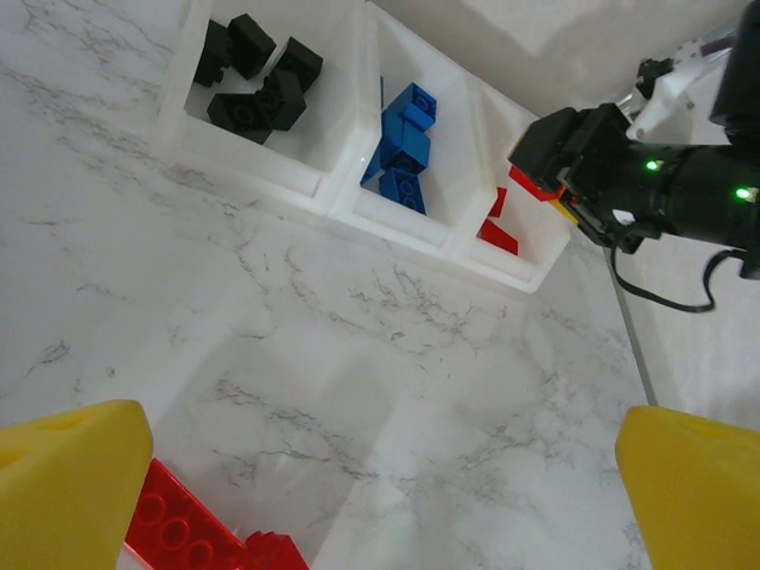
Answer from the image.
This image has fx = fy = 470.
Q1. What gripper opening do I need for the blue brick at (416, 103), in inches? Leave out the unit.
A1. 1.6

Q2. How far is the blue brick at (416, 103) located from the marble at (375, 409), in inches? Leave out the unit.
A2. 10.8

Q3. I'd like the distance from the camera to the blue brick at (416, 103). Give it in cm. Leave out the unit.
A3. 42.8

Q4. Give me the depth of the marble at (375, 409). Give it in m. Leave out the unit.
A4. 0.331

